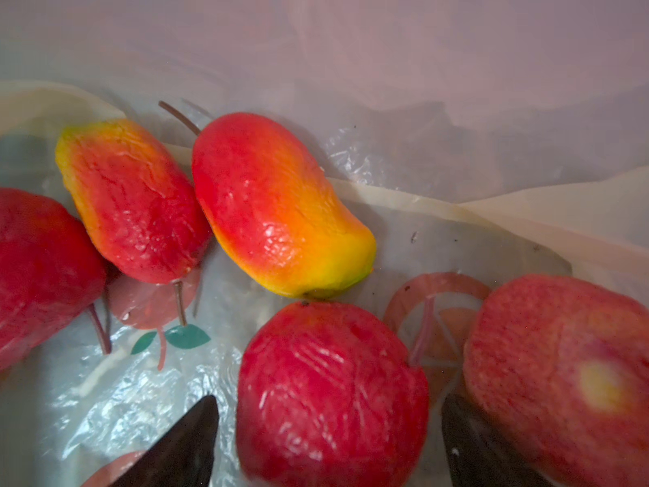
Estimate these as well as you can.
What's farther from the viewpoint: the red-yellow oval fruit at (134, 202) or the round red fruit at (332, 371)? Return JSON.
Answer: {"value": "red-yellow oval fruit"}
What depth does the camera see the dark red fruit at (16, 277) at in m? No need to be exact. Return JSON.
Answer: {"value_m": 0.09}
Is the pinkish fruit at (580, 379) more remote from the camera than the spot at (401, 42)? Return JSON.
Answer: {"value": false}
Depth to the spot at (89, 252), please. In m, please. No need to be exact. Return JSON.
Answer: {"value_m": 0.11}
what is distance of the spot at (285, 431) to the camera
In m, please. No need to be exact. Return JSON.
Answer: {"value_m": 0.07}
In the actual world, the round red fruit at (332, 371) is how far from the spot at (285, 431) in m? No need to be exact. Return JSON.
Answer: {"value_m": 0.02}
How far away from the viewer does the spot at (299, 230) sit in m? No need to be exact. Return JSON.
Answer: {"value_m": 0.10}
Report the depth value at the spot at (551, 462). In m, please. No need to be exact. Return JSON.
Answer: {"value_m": 0.07}
